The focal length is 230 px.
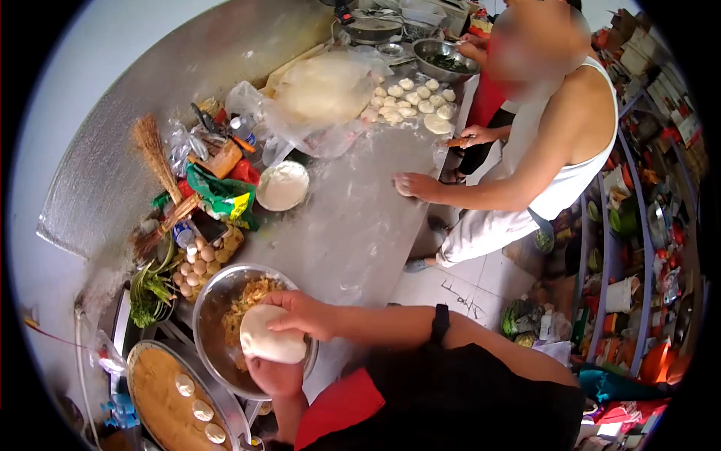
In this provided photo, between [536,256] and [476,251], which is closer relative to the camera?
[476,251]

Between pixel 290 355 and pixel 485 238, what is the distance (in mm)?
773

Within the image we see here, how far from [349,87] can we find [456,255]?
0.917 meters

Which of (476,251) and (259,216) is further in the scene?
(476,251)

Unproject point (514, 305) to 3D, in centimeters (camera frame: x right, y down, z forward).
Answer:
(103.4, 53.3, 126.8)

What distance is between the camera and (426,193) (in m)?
0.674

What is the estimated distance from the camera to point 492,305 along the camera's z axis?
1461 millimetres

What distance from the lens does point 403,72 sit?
1028 millimetres

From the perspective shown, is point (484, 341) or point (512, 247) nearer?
point (484, 341)

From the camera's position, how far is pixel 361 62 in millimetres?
880

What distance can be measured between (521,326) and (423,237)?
0.921 metres

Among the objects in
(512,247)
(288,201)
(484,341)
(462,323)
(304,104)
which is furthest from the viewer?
(512,247)

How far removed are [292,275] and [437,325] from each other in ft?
1.488

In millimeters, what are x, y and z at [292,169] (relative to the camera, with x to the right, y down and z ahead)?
(-230, -187, 707)

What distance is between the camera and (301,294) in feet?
1.109

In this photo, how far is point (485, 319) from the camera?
1428mm

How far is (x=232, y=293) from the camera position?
0.589m

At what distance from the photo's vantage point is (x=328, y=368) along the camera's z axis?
0.544 metres

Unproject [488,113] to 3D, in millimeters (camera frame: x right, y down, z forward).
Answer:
(654, -598, 980)

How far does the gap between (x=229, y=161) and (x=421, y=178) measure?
58.4cm

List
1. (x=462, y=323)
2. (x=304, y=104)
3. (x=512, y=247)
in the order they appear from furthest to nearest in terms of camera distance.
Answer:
(x=512, y=247) → (x=304, y=104) → (x=462, y=323)

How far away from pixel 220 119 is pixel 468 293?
169.8 centimetres

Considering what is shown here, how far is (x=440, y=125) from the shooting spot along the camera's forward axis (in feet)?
2.817
